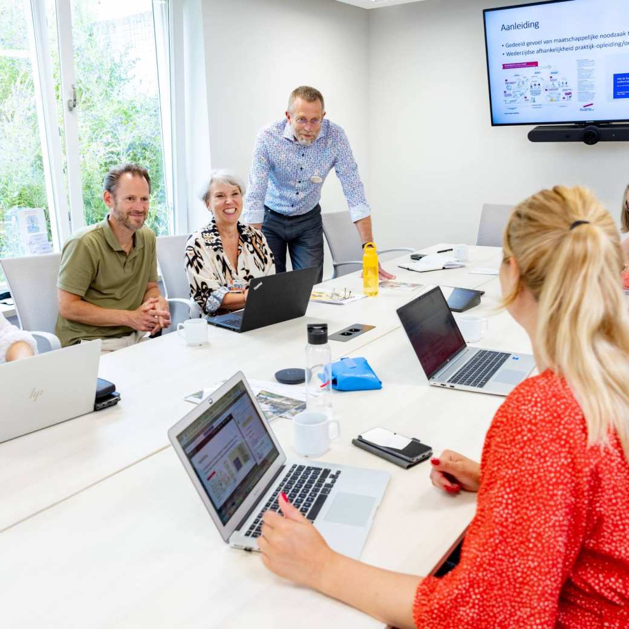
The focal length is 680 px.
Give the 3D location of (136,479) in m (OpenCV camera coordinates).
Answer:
(-0.38, 0.35, 1.45)

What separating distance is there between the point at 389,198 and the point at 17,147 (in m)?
3.30

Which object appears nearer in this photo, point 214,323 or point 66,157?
point 214,323

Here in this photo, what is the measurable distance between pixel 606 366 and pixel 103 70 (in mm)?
3762

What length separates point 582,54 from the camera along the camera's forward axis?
15.1 feet

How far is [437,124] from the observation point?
561 cm

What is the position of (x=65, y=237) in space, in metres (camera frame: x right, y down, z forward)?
(-1.43, -0.44, 3.88)

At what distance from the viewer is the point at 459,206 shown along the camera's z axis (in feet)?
18.6

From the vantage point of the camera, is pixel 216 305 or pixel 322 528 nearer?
pixel 322 528

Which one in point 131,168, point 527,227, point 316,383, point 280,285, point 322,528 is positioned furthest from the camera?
point 131,168

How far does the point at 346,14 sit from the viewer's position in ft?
18.0

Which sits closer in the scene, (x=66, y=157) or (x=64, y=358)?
(x=64, y=358)

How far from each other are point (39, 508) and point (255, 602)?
544 millimetres

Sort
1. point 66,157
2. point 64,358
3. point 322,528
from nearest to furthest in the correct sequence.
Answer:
point 322,528 < point 64,358 < point 66,157

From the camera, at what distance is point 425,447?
1536 millimetres

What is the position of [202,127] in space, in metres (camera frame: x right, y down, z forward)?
(-0.74, -1.24, 4.48)

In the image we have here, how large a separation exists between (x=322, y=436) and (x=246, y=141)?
141 inches

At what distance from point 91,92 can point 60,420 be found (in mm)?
2765

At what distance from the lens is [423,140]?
18.7ft

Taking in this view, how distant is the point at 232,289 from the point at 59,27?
1.89 meters

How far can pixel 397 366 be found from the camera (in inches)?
83.5

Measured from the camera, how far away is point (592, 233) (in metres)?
0.95

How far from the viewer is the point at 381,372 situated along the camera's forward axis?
6.79 feet
